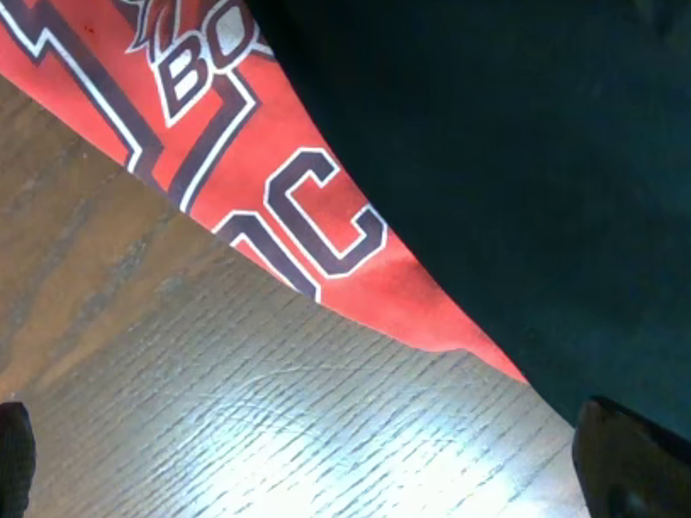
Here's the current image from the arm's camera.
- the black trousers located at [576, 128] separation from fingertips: 16.6 cm
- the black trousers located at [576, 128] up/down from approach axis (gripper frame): up by 2.6 cm
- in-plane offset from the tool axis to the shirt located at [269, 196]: left by 1.2 cm, up by 0.2 cm
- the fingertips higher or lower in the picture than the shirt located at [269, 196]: lower
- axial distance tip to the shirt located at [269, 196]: 12.2 cm
